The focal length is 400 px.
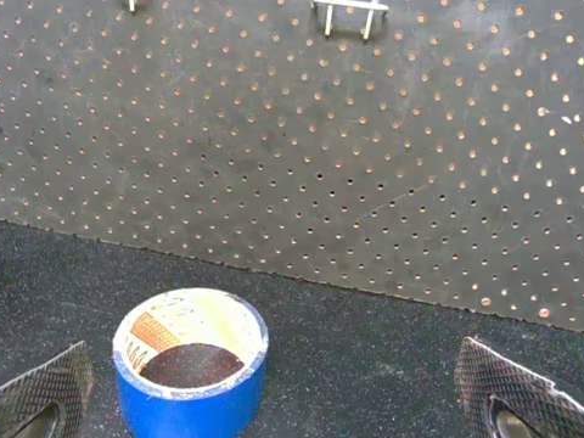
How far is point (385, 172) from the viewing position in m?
0.331

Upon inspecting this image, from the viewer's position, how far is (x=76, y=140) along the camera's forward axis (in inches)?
14.02

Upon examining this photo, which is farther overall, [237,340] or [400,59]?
[400,59]

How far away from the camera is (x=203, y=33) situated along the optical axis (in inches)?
12.06

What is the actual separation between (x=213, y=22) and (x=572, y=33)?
25.4 centimetres

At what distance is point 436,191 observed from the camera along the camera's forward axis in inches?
13.07

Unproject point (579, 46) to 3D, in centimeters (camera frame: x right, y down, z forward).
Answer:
(19.8, -11.9, 28.3)

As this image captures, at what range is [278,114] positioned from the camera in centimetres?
32.4

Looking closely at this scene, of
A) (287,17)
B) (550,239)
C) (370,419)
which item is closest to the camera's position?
(370,419)

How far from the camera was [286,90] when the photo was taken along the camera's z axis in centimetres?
31.6

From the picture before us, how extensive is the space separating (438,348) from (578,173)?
174mm

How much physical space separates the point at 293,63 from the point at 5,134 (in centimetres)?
27.9

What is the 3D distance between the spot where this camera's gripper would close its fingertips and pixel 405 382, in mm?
224

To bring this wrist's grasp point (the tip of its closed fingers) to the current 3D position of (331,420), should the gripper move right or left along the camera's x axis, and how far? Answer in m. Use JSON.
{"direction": "right", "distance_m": 0.029}

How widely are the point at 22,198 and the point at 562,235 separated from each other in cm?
49.7

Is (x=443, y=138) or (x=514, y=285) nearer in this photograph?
(x=443, y=138)

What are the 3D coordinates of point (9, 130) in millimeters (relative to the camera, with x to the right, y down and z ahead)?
(-265, -83, 360)

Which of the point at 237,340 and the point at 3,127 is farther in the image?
the point at 3,127

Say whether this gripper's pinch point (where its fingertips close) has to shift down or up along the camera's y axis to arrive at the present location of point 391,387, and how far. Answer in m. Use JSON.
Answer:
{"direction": "down", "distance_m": 0.088}

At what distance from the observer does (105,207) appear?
379 millimetres

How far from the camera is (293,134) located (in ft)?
1.078

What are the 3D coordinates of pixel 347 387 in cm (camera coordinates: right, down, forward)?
(3.8, 11.7, 27.8)

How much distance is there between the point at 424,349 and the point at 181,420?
0.199m

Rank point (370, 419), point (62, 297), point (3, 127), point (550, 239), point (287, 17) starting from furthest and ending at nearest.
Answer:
point (3, 127)
point (550, 239)
point (62, 297)
point (287, 17)
point (370, 419)

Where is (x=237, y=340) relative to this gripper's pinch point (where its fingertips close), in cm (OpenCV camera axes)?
(-3.4, 5.3, 17.7)

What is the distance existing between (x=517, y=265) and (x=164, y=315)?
29.3 centimetres

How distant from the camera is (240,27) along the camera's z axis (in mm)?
302
